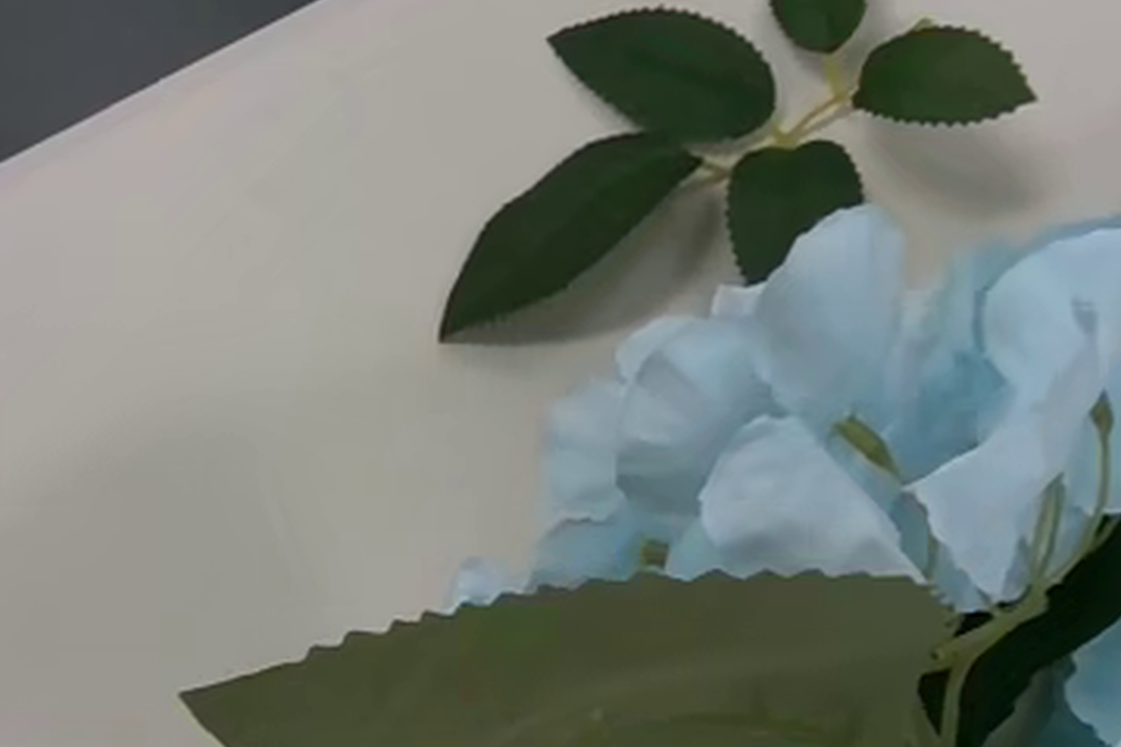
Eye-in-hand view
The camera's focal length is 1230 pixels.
Q: Range to the broad green leaf near column 582, row 210?
[a] 140.0 cm
[b] 65.0 cm
[c] 30.2 cm
A: [c]
Q: Length of the broad green leaf near column 582, row 210 (longest side)?
[a] 20.1 cm
[b] 7.2 cm
[c] 12.0 cm
[d] 33.4 cm
A: [b]
